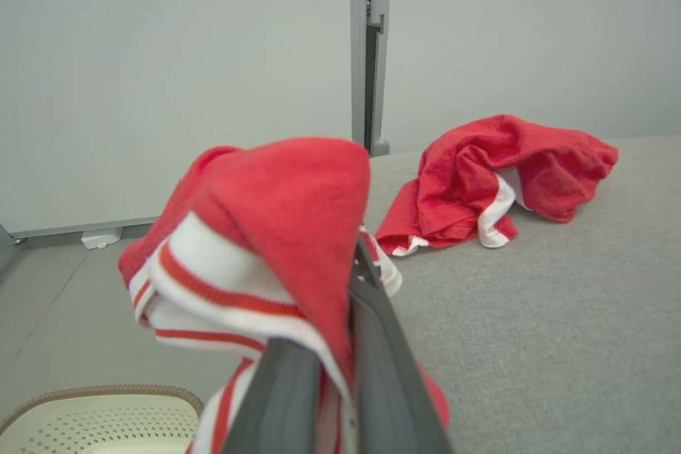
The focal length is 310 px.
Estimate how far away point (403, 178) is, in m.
0.39
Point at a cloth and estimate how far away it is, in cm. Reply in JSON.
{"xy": [503, 161], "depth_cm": 26.4}
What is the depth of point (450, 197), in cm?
29.5
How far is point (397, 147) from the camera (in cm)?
75.5
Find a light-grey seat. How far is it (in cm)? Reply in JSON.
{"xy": [576, 325], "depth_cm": 21.5}
